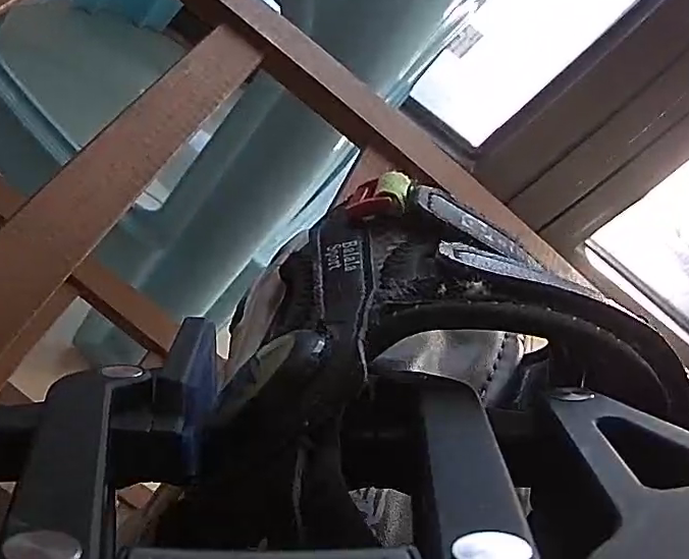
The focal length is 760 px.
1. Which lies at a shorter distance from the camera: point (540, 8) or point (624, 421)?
Point (624, 421).
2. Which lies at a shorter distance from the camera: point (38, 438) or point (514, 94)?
Point (38, 438).
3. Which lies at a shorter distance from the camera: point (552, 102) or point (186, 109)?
Point (186, 109).
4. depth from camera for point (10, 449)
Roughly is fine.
About 86 millimeters.
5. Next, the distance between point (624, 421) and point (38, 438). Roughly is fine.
About 70 millimeters.
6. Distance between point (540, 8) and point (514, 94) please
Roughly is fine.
About 134 millimeters.
